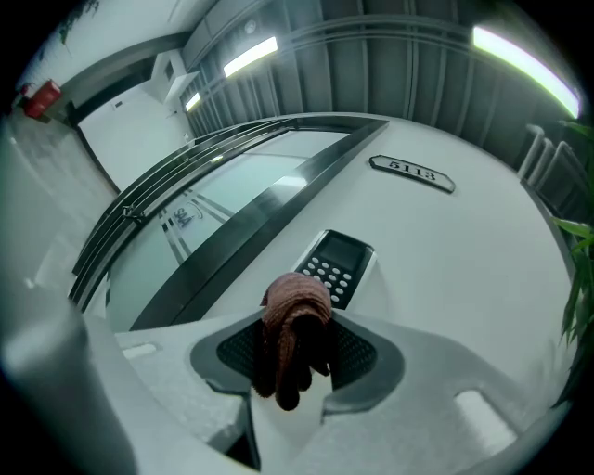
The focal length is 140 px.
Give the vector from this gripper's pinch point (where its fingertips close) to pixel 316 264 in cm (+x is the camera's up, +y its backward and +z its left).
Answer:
(2.0, -5.8, -3.0)

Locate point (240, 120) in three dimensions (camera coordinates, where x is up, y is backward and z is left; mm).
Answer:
(2630, -2468, 1277)

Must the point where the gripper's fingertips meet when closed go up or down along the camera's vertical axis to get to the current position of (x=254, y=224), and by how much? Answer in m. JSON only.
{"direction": "up", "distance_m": 0.075}

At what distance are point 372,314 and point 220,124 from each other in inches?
181.95

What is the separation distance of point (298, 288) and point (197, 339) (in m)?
0.064

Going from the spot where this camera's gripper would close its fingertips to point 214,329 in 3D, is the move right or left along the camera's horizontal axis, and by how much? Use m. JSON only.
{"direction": "left", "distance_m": 0.035}

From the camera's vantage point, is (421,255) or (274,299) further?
(421,255)

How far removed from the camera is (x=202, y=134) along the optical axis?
11.314 ft

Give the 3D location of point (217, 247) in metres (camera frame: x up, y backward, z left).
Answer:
(-0.015, -0.206, 0.128)

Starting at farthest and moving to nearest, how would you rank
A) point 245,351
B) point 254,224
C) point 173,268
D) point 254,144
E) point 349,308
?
point 254,144, point 173,268, point 254,224, point 349,308, point 245,351

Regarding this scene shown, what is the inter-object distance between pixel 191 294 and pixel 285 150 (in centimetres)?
80.4

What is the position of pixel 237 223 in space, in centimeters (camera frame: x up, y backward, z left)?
(2.5, -23.4, 10.7)

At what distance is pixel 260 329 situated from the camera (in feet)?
0.282

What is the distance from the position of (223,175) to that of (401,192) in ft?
2.497

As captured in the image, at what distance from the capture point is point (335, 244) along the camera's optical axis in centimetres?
18.0

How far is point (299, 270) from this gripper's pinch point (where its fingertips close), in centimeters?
6.0

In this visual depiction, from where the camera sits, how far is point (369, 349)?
0.175ft

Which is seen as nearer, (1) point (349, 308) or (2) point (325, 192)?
(1) point (349, 308)

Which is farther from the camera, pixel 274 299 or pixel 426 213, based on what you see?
pixel 426 213

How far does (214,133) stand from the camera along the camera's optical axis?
2272 mm

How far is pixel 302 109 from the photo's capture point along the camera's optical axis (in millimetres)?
1731

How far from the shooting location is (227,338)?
5.6 cm

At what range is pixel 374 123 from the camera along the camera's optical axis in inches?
26.06

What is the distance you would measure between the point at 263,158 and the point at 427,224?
0.770m

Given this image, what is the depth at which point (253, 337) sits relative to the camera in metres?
0.079

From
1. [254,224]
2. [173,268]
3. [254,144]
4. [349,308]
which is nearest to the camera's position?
[349,308]

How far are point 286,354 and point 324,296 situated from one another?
0.048m
